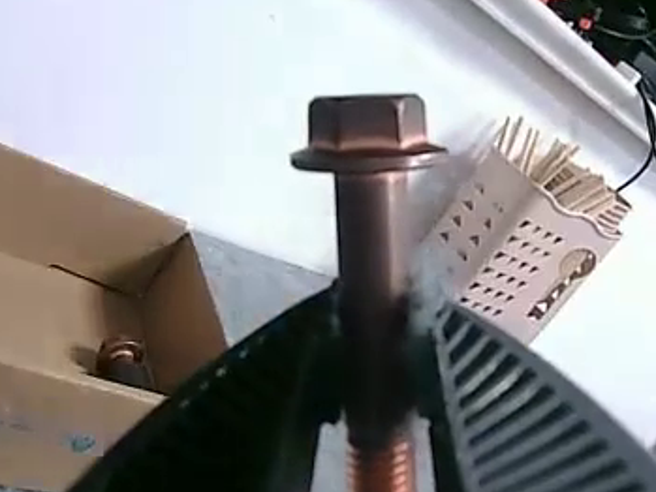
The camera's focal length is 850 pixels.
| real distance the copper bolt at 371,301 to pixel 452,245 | 23.0 in |
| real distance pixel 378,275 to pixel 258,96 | 17.9 in |
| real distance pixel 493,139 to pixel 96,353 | 16.0 in |
